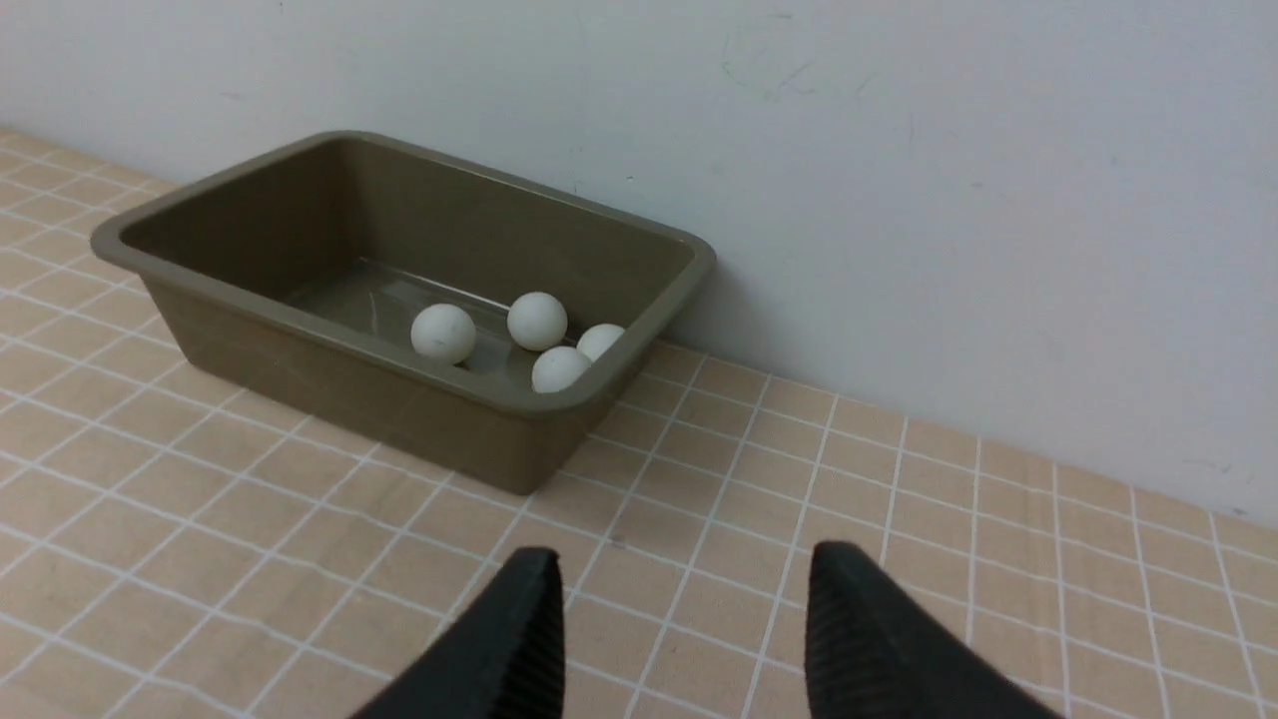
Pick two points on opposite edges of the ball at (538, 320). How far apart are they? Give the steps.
Physical span ≈ 3.9 cm
Endpoints: (516, 342), (558, 301)
Span in the image = √((558 - 516)² + (342 - 301)²) = 59 px
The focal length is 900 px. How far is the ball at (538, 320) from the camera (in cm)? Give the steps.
Depth = focal length × physical span / span in the image = 900 × 3.9 / 59 = 59.5 cm
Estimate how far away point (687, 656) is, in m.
0.42
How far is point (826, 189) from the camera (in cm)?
55.7
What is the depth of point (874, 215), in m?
0.56
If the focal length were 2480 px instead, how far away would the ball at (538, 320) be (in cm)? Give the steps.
Depth = focal length × physical span / span in the image = 2480 × 3.9 / 59 = 163.9 cm
